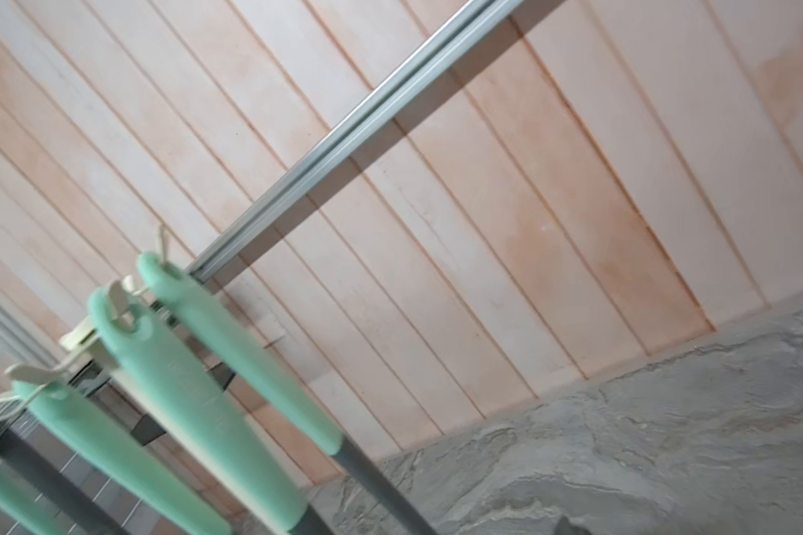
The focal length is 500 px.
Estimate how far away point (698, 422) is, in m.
0.449
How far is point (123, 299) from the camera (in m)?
0.177
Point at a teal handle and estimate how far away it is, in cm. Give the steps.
Pixel: (178, 291)
Edges: (140, 255), (341, 446)
Size in pixels = √((341 - 140)² + (446 - 255)²) = 277 px
Actual size ≈ 10.7 cm
Distance from the camera = focal length · actual size / size in pixels = 500 · 10.7 / 277 = 19.3 cm
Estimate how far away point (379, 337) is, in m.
0.694
